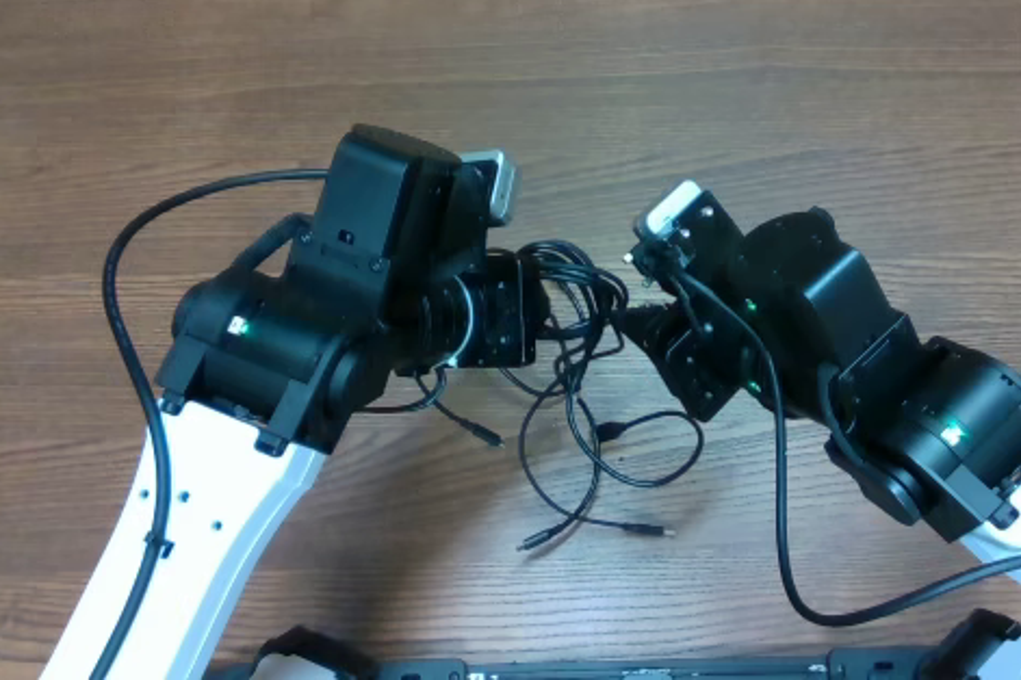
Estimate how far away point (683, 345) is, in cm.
58.0
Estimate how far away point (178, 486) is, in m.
0.403
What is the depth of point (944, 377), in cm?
47.2
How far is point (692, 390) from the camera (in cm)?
59.3
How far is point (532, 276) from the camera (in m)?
0.572
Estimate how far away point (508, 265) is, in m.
0.567
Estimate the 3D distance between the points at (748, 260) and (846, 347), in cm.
6.4
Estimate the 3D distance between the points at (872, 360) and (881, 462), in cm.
5.0
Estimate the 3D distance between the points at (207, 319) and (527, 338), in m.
0.192
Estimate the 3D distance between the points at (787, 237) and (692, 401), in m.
0.144
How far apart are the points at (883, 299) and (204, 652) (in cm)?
34.3
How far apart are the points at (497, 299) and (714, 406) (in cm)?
14.9
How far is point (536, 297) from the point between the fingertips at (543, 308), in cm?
2.1
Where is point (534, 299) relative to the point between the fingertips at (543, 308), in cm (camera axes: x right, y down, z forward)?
-0.5, -0.6, -2.3
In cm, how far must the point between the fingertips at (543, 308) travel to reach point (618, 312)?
5.2
